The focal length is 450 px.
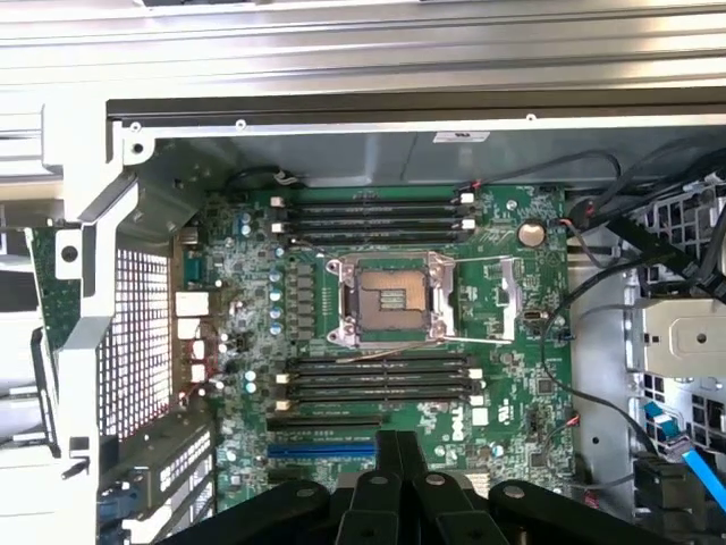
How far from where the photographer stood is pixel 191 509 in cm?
30.5

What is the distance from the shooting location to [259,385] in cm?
35.6

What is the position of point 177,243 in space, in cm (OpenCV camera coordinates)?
(-13.9, -2.6, 33.5)

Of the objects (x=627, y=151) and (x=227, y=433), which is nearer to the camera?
(x=627, y=151)

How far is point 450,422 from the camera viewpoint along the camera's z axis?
355 mm

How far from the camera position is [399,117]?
209mm

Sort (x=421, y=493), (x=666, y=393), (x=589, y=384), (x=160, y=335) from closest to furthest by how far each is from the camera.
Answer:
(x=421, y=493)
(x=160, y=335)
(x=666, y=393)
(x=589, y=384)

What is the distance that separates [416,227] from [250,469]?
0.768 feet

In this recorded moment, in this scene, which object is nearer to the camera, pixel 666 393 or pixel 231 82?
pixel 666 393

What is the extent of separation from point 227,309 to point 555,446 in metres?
0.28

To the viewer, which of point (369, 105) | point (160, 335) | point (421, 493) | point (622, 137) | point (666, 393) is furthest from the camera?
point (666, 393)

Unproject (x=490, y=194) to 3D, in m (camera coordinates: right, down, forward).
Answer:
(0.104, -0.067, 0.360)

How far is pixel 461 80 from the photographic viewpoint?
1.234ft

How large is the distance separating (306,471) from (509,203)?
269 mm

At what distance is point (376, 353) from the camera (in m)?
0.35

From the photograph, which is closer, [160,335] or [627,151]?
[627,151]

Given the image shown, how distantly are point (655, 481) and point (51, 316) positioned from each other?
0.41 m

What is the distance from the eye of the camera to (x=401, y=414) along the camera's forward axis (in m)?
0.35

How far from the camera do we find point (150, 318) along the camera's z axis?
0.29 metres

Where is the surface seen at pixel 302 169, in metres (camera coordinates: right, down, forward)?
(-0.042, -0.075, 0.312)

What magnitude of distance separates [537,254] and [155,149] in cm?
28.4

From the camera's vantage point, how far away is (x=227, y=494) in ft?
1.16

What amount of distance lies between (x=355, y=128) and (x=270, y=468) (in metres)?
0.27
